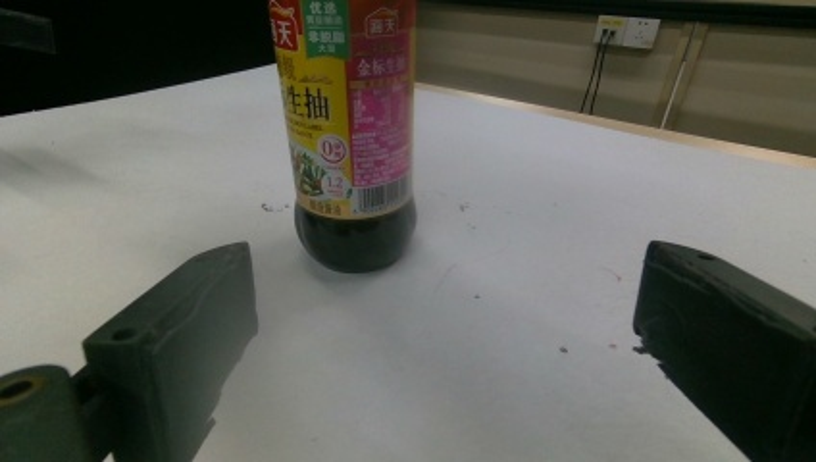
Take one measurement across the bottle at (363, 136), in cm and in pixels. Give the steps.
Real size ≈ 5.4 cm
Edge pixels: (289, 136), (410, 136)
Size in pixels = 410 − 289 = 121 px
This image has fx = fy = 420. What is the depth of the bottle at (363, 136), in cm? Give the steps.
Distance = focal length × real size ÷ size in pixels = 420 × 5.4 ÷ 121 = 18.7 cm
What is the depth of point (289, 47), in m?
0.163
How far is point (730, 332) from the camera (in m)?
0.067
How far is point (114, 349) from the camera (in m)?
0.055
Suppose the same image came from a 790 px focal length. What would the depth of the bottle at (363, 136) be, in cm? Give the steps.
Distance = focal length × real size ÷ size in pixels = 790 × 5.4 ÷ 121 = 35.3 cm
